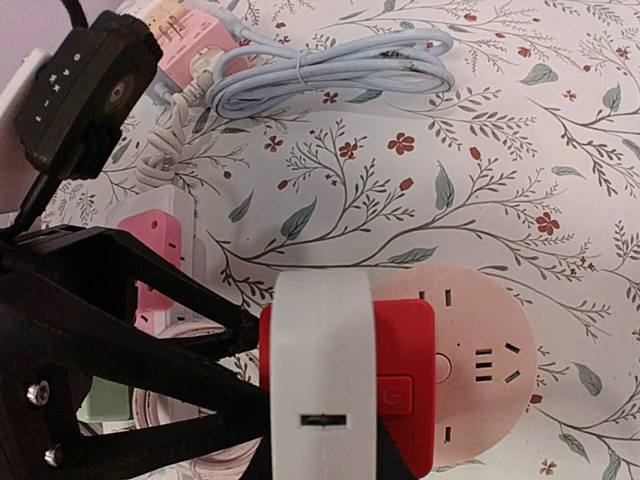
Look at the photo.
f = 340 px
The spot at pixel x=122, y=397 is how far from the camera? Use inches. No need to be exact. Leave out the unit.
6
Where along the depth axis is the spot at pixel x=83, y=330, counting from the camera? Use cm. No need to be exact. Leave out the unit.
6
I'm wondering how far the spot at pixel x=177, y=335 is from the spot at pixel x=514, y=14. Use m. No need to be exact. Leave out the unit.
0.35
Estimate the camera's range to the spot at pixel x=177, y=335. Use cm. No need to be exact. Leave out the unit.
19
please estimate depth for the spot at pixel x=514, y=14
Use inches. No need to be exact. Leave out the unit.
8
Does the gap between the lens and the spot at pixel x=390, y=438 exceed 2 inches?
Yes.
